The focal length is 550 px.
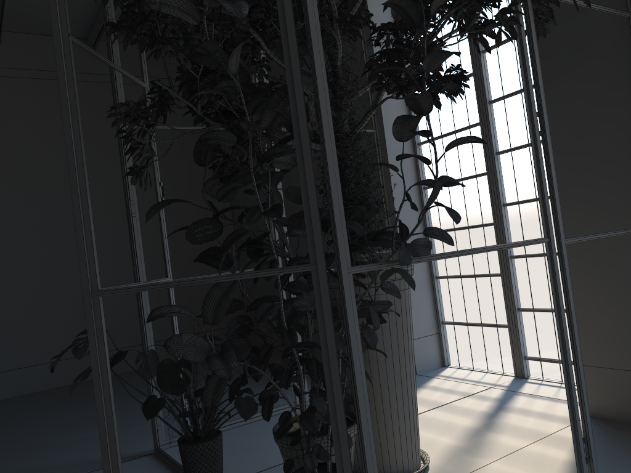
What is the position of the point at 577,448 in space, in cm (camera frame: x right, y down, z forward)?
(111, 90, 232)

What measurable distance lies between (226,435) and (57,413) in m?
2.26

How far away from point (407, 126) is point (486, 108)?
2797mm

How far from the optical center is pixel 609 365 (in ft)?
10.5

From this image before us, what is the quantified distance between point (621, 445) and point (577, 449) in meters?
0.76

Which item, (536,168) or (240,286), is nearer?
(536,168)

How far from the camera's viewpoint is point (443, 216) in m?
4.97

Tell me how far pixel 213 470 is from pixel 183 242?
5155 millimetres

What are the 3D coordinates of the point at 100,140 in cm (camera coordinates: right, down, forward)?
(-278, -124, 705)

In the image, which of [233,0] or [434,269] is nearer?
[233,0]

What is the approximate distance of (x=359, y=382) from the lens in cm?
174

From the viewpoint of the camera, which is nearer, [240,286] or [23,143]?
[240,286]

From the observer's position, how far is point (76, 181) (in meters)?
1.84

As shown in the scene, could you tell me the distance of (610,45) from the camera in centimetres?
303

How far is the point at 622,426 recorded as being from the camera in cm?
311

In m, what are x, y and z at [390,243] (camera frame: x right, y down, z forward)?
(0.33, 0.03, 2.42)

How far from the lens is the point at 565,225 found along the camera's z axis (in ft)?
11.0

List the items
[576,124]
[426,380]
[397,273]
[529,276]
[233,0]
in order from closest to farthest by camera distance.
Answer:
[233,0]
[397,273]
[576,124]
[529,276]
[426,380]

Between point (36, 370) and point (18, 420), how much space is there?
1387 millimetres

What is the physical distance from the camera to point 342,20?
2.72 m

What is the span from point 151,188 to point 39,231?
58.2 inches

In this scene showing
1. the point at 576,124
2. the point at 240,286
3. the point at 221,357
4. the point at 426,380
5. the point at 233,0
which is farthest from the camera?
the point at 426,380

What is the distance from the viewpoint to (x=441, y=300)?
200 inches
